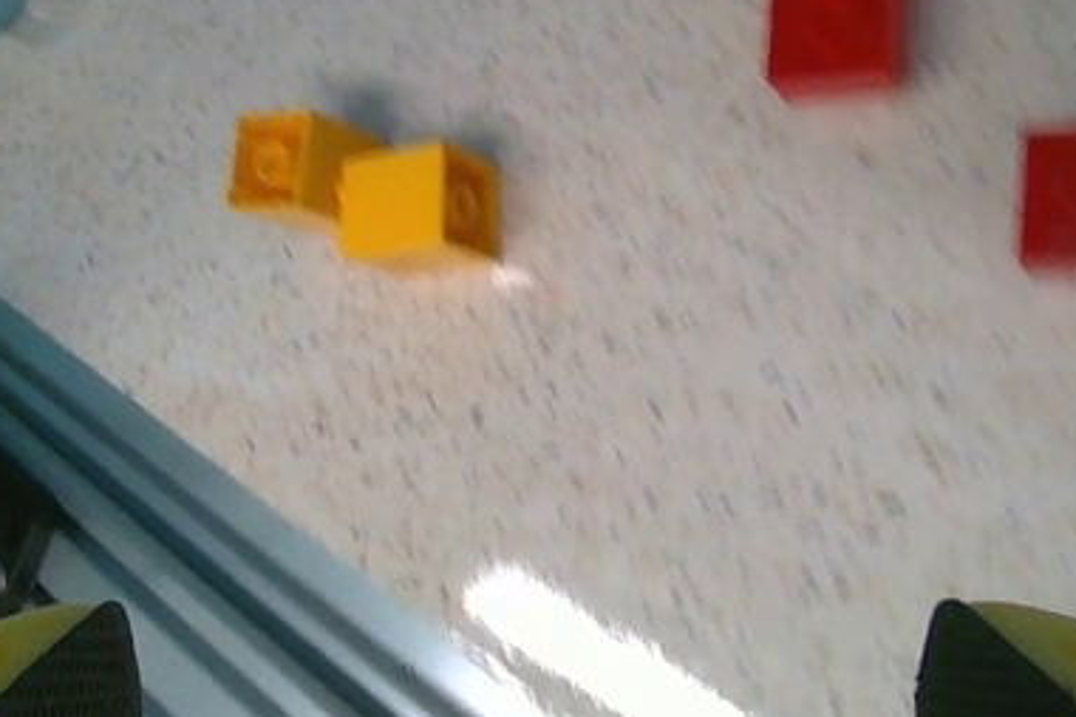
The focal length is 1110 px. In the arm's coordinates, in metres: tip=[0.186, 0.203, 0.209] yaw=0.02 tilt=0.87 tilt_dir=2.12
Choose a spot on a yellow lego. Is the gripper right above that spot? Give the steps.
Yellow lego: at (423, 205)
Where the gripper would land: (967, 579)
Error right in the image ≈ -0.134 m
Error up in the image ≈ 0.106 m
Image right, in the arm's axes = (cos(yaw), sin(yaw)) = (cos(0.02), sin(0.02)) = (1.000, 0.020)
Image up, in the arm's axes = (-sin(yaw), cos(yaw)) = (-0.020, 1.000)
Move = error right × image right + error up × image up = -0.134 × (1.000, 0.020) + 0.106 × (-0.020, 1.000) = (-0.136, 0.103) m
Target = tip + move = (0.186, 0.203) + (-0.136, 0.103) = (0.050, 0.306) m
Distance to move = √((-0.136)² + 0.103²) = 0.171 m
Lined up (within 0.02 m)? 0.171 ≥ 0.02, so no
